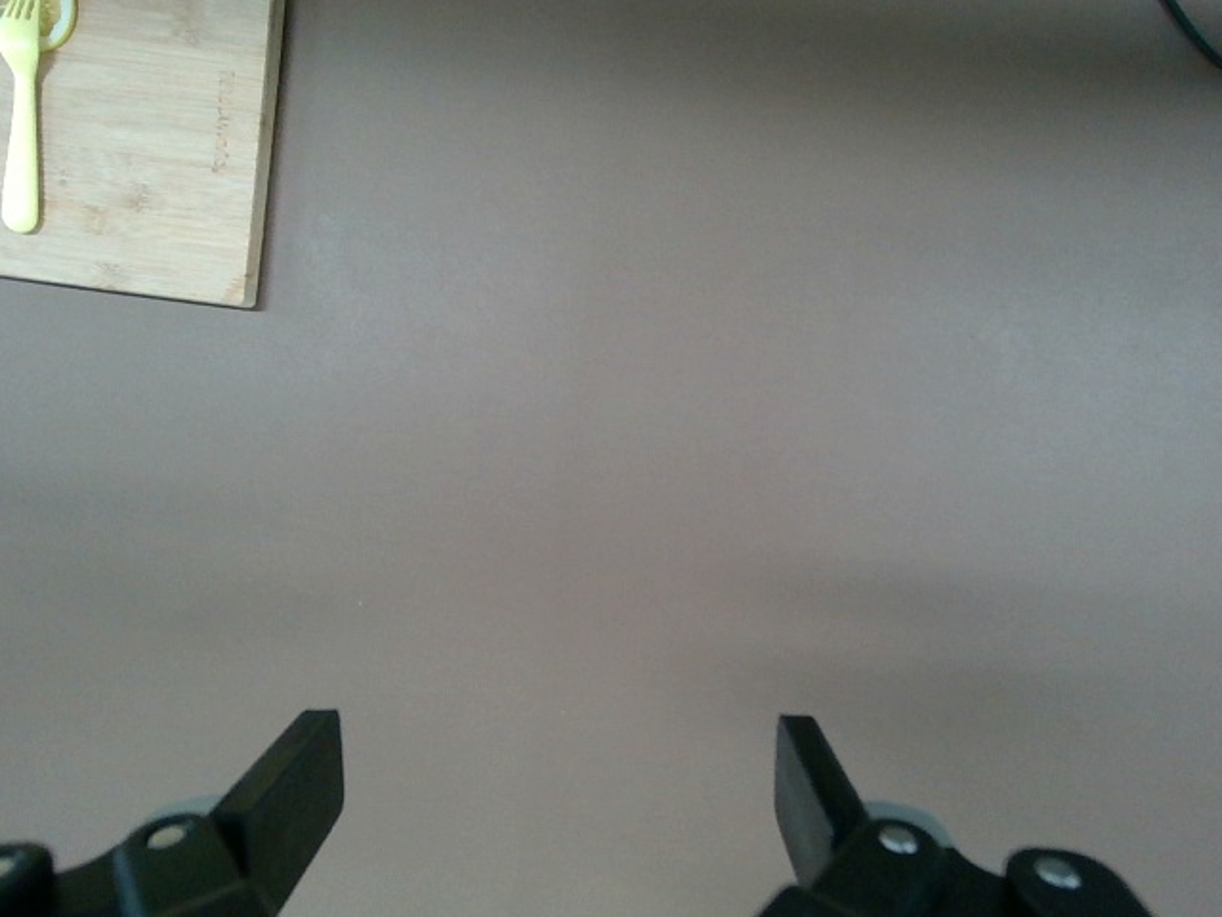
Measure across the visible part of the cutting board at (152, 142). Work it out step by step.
True size ≈ 16.2 cm
Endpoints: (40, 132), (268, 154)
Apparent size = √((268 - 40)² + (154 - 132)²) = 229 px
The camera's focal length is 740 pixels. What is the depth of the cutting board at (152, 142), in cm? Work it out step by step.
Distance from the camera = focal length · true size / apparent size = 740 · 16.2 / 229 = 52.3 cm
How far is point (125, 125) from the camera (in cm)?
51.3
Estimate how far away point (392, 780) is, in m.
0.554
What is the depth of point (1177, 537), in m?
0.521
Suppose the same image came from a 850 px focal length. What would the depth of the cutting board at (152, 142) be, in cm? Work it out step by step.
Distance from the camera = focal length · true size / apparent size = 850 · 16.2 / 229 = 60.1 cm
